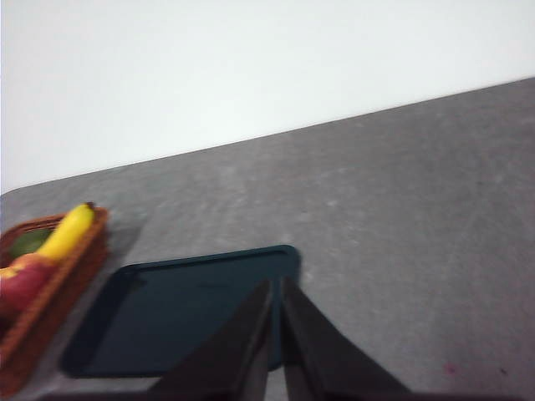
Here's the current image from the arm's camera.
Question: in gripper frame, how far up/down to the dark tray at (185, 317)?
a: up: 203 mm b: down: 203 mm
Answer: b

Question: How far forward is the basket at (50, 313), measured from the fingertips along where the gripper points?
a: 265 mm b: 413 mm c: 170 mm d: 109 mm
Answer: a

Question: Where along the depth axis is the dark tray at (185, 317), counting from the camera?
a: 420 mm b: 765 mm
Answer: a

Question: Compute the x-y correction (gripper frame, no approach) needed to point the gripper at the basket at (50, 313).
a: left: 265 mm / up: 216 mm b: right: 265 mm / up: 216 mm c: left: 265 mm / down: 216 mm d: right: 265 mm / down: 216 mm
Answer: c

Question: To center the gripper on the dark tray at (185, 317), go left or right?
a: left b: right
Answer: a

